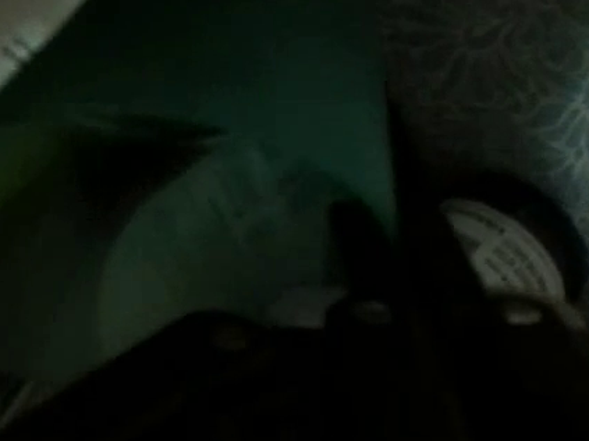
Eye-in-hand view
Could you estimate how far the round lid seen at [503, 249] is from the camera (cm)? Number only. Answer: 26.4
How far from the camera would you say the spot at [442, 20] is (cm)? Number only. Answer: 26.4
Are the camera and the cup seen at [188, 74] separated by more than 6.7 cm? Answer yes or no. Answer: yes
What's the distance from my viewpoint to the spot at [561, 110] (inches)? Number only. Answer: 10.1
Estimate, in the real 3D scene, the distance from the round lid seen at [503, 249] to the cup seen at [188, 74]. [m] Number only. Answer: 0.139
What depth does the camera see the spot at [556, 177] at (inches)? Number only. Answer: 10.7
